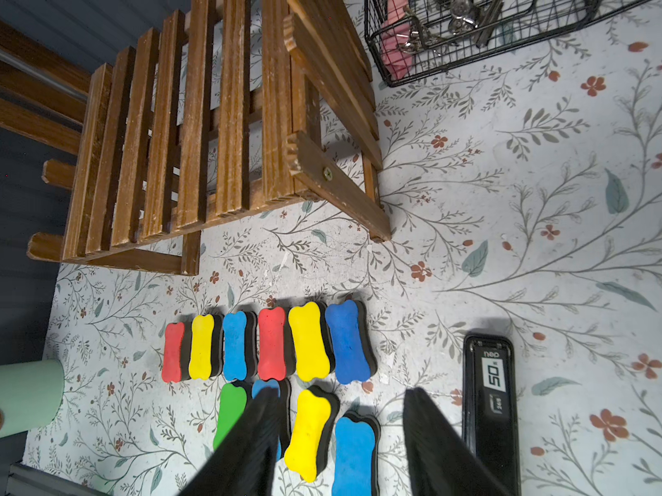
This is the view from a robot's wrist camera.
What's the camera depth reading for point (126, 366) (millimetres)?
455
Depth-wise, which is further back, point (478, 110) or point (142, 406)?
point (142, 406)
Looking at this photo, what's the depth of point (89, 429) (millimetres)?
469
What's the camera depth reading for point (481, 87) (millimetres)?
273
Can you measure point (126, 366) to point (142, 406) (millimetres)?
71
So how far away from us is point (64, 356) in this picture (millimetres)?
543
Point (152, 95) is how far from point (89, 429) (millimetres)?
499
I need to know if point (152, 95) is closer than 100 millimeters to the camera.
No.
